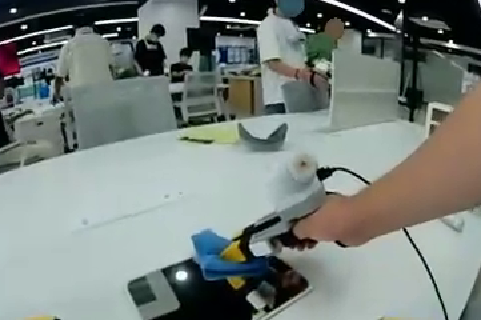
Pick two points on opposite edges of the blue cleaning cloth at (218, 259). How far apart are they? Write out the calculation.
True span ≈ 10.7 cm
Edges: (193, 247), (253, 276)
Span in pixels = √((253 − 193)² + (276 − 247)²) = 67 px
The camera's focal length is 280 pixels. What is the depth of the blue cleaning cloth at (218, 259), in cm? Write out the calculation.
Depth = focal length × true span ÷ span in pixels = 280 × 10.7 ÷ 67 = 44.7 cm
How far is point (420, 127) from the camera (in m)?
1.388
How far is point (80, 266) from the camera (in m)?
0.445
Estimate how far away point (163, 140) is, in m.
1.088
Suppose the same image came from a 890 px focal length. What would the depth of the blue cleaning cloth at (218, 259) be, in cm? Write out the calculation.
Depth = focal length × true span ÷ span in pixels = 890 × 10.7 ÷ 67 = 142.1 cm
